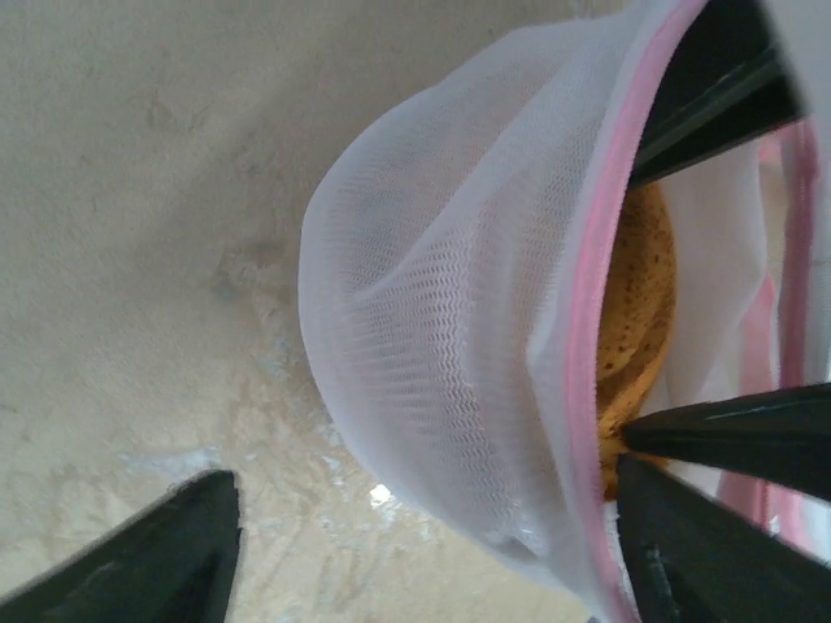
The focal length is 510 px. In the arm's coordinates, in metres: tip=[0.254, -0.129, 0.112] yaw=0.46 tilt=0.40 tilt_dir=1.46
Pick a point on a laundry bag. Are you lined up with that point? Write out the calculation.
Laundry bag: at (460, 227)
Where the gripper would land: (409, 461)
Gap right in the image ≈ 0.011 m
Gap up in the image ≈ 0.050 m
Image right, in the arm's axes = (cos(yaw), sin(yaw)) = (cos(0.46), sin(0.46)) = (0.896, 0.444)
Image up, in the arm's axes = (-sin(yaw), cos(yaw)) = (-0.444, 0.896)
Move = gap right × image right + gap up × image up = 0.011 × (0.896, 0.444) + 0.050 × (-0.444, 0.896) = (-0.012, 0.050) m
Goal = tip + move = (0.254, -0.129) + (-0.012, 0.050) = (0.242, -0.079) m
Distance to move = √((-0.012)² + 0.050²) = 0.051 m
Lined up (within 0.02 m)? 0.051 ≥ 0.02, so no
